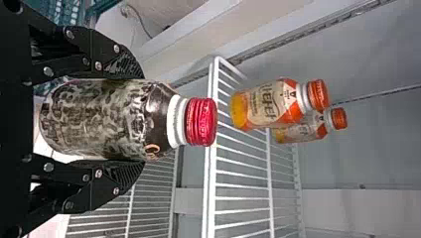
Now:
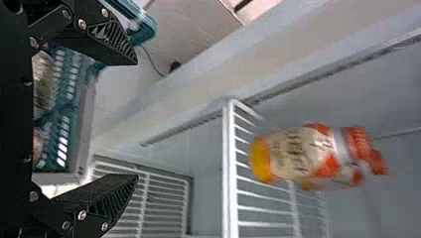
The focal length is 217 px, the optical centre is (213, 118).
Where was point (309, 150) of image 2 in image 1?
[278, 99]
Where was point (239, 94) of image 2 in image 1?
[224, 53]
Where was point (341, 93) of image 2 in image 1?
[313, 55]
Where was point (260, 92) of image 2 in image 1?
[242, 52]
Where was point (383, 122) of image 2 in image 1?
[352, 85]
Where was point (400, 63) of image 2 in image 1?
[361, 28]
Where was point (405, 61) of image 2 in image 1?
[365, 27]
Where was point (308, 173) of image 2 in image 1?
[276, 118]
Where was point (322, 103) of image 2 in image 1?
[297, 64]
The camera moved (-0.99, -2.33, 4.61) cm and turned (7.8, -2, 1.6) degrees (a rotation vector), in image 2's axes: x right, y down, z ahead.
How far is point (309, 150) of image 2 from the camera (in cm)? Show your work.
In image 1: (278, 99)
Lens distortion: small
Without the rotation = (278, 99) rotated by (-7.8, 2, -1.6) degrees = (286, 127)
Parallax in x = 286 - 309 = -23 px
Pixels from centre = 286 - 213 = 73 px
Depth = (focal length · move right - pixels from centre · move ahead) / parallax = (217 · (-0.99) - 73 · 4.61) / (-23) = (-214.83 - 336.53) / (-23) = -551.36 / (-23) = 24.0 cm
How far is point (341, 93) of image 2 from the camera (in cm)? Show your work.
In image 1: (313, 55)
Lens distortion: small
Without the rotation = (313, 55) rotated by (-7.8, 2, -1.6) degrees = (318, 82)
Parallax in x = 318 - 341 = -23 px
Pixels from centre = 318 - 213 = 105 px
Depth = (focal length · move right - pixels from centre · move ahead) / parallax = (217 · (-0.99) - 105 · 4.61) / (-23) = (-214.83 - 484.05) / (-23) = -698.88 / (-23) = 30.4 cm
